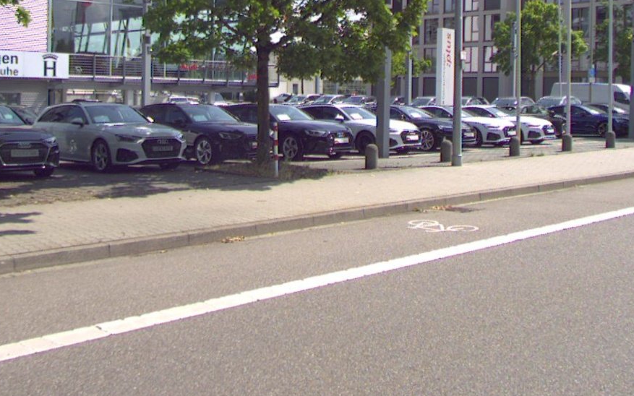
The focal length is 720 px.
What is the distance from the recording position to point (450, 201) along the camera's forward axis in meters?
11.5

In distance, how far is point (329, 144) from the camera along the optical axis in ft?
56.7

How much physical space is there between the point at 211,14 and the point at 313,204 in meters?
5.60

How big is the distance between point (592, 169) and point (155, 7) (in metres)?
9.71

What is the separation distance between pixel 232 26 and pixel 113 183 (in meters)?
4.27

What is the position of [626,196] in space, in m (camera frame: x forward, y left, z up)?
(12.68, -5.02, 0.08)

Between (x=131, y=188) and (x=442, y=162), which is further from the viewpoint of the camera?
(x=442, y=162)

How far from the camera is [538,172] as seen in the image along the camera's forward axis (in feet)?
49.0

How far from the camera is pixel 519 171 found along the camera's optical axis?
14.9m

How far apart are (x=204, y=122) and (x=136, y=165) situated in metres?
1.79

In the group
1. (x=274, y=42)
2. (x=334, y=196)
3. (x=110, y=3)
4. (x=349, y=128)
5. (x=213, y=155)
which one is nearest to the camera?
(x=334, y=196)

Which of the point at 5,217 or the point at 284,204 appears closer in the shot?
the point at 5,217

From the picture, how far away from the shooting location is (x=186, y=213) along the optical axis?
8613 mm

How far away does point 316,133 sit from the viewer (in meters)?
17.3

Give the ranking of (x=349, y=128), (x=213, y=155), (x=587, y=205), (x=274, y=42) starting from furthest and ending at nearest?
(x=349, y=128), (x=213, y=155), (x=274, y=42), (x=587, y=205)

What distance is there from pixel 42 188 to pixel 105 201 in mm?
1754

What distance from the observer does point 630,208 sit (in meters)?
11.1

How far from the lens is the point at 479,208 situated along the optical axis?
10.9 metres

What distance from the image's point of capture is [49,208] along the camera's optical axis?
8531 mm

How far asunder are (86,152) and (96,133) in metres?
0.61

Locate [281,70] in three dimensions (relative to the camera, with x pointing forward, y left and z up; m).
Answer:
(15.69, 0.79, 2.70)

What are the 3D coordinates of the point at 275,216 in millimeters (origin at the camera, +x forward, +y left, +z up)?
(8907, 530, -213)

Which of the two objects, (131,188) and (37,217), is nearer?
(37,217)
